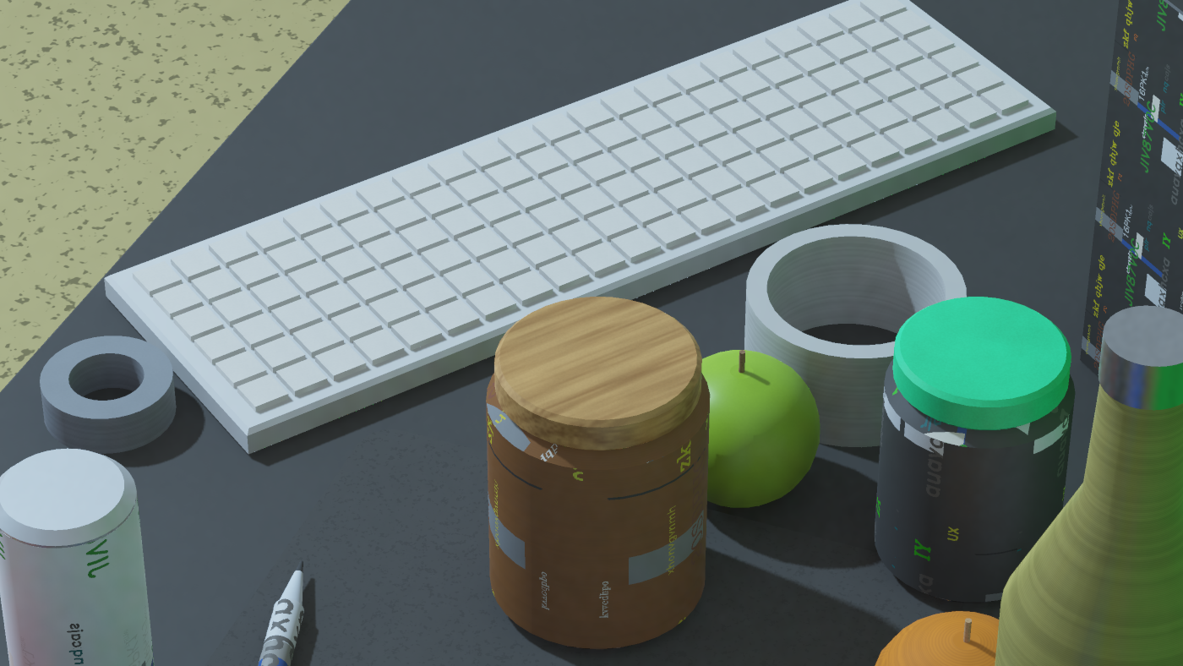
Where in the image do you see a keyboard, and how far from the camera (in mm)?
(568, 213), 1633 mm

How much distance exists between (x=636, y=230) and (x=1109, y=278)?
0.219 metres

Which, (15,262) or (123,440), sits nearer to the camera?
(123,440)

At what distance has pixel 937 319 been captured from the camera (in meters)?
1.428

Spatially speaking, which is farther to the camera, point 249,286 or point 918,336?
point 249,286

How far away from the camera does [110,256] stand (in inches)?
115.69

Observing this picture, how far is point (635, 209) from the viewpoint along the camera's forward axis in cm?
163.6

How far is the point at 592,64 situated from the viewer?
1757 millimetres

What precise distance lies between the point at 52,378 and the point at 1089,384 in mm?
444

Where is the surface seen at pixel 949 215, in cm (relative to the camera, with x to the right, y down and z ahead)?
(16.4, -5.4, 166.1)

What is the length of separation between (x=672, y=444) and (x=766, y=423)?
9.4 centimetres

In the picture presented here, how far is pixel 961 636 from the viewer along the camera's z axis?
134.4 cm

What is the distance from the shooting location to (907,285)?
5.162ft

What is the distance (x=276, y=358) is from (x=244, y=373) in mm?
16

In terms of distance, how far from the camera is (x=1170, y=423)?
1.110 m

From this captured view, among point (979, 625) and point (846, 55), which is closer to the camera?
point (979, 625)

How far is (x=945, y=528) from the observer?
1.426m

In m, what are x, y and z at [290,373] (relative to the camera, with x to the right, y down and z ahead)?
(-0.128, 0.017, 1.543)
